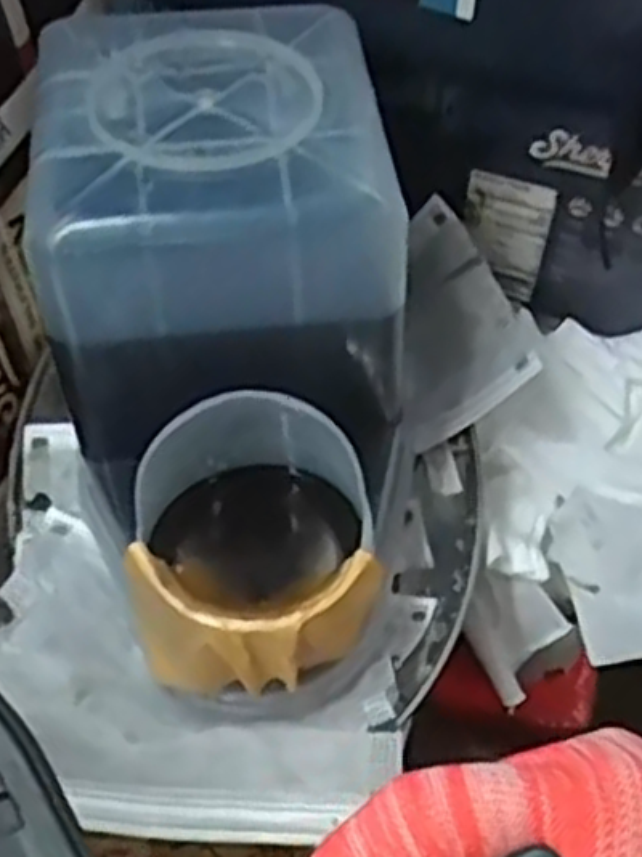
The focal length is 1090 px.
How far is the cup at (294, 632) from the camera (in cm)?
41.2
